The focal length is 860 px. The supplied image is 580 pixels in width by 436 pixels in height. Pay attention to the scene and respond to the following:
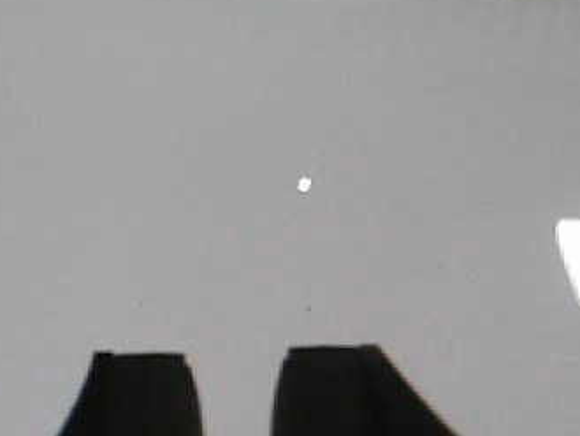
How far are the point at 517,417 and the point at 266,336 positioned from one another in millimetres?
137

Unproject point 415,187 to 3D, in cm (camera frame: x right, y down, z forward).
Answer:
(8.7, -2.2, 61.2)

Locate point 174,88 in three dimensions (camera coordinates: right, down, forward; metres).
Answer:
(-0.094, -0.106, 0.698)

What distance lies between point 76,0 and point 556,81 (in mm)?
442

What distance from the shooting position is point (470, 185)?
61.9 cm

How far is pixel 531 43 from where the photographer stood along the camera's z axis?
795 mm

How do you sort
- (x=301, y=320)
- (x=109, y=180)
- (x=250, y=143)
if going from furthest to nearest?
(x=250, y=143) > (x=109, y=180) > (x=301, y=320)

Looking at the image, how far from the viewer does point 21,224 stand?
0.554 meters

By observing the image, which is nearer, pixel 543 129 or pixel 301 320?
pixel 301 320

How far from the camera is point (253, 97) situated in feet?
2.283

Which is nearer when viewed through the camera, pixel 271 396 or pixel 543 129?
pixel 271 396

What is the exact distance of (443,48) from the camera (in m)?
0.777

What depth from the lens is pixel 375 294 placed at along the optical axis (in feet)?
1.723

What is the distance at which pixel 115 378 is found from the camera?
10.3cm

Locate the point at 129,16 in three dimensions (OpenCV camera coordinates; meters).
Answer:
(-0.150, -0.188, 0.793)

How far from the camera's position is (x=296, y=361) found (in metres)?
0.113

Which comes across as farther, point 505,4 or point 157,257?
point 505,4

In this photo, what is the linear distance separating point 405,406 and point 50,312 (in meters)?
0.423

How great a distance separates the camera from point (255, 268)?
1.759ft

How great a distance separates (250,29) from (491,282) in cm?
36.2

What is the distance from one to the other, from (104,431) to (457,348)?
0.421 m

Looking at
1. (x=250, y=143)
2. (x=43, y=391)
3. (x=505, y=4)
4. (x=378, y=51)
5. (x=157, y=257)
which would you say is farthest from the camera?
(x=505, y=4)

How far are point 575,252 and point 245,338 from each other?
22.5 cm
